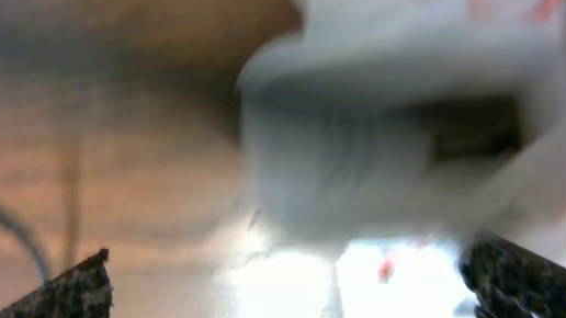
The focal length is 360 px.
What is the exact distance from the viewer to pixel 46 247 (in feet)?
0.594

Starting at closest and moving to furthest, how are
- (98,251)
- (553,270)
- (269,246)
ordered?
1. (553,270)
2. (269,246)
3. (98,251)

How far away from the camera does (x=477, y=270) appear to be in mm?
87

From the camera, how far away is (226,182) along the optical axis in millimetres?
146

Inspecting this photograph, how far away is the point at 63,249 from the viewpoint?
7.00 inches

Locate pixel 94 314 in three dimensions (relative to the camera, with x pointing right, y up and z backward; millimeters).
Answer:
(-47, -39, -88)

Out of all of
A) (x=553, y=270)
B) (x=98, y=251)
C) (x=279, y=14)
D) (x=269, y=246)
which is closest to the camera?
(x=553, y=270)

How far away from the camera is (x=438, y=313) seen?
11.0cm

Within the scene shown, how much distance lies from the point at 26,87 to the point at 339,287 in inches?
6.58

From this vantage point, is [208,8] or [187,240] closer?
[208,8]

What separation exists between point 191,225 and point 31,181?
90mm

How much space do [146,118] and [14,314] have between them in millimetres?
97

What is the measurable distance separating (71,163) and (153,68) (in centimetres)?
6.4

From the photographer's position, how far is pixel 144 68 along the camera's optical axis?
0.145 meters

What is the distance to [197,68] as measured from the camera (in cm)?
13.9

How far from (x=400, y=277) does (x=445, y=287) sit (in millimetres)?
13

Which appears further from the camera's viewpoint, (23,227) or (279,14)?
(23,227)

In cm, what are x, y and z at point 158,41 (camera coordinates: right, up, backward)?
(-5.0, 4.8, -14.0)

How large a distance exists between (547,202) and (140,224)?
0.157 m

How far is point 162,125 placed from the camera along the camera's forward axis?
14.8 cm

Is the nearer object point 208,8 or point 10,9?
point 208,8

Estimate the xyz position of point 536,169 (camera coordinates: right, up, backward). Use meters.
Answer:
(0.080, -0.003, -0.113)

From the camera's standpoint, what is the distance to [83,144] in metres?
0.161
